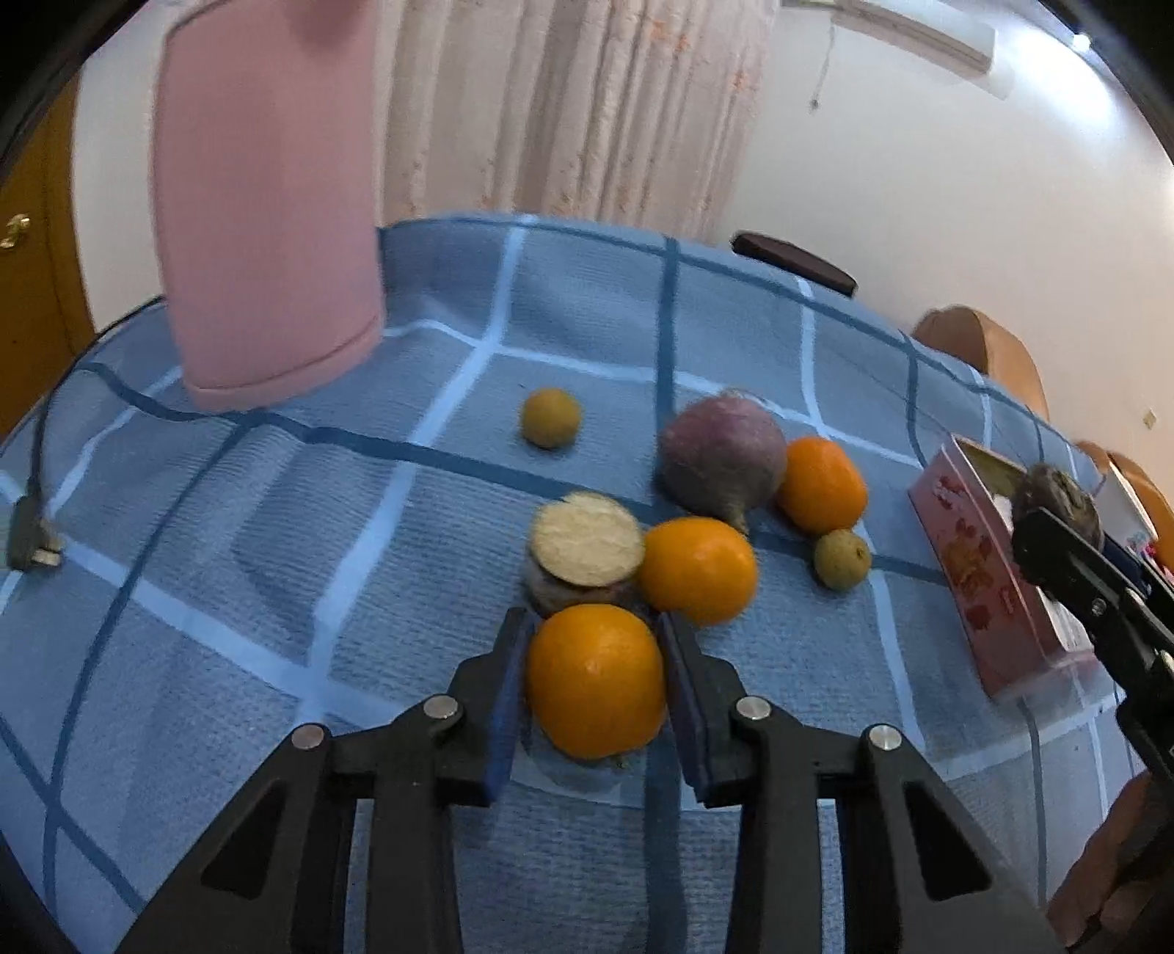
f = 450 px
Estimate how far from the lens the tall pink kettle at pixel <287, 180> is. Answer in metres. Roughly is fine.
0.12

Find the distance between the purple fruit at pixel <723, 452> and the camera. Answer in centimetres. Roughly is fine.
16

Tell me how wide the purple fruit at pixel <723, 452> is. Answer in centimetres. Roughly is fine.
5

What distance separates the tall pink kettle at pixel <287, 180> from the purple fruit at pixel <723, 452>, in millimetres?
220

